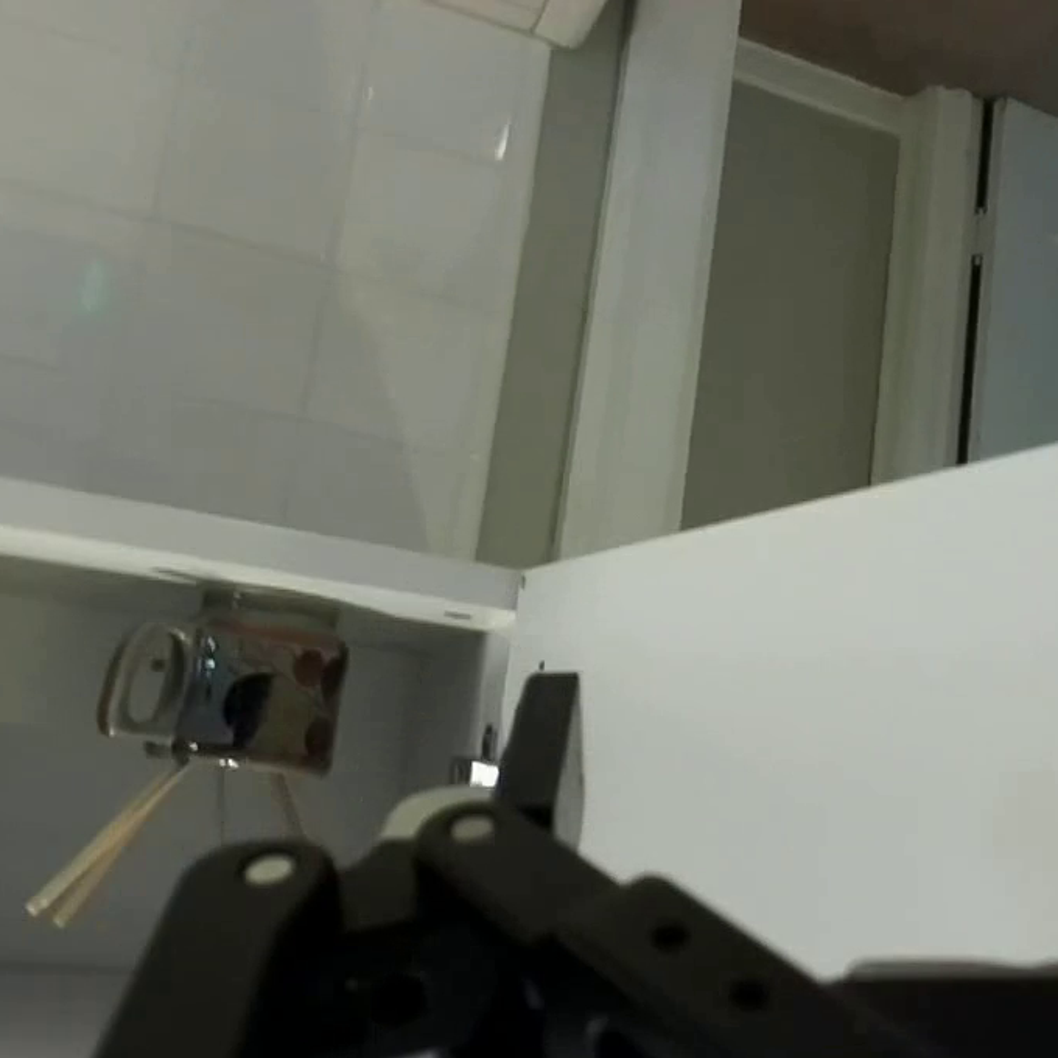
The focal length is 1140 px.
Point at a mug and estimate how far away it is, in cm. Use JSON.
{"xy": [223, 682], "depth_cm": 50.9}
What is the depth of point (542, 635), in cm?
48.4
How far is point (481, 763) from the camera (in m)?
0.503
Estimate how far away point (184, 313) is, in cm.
76.1
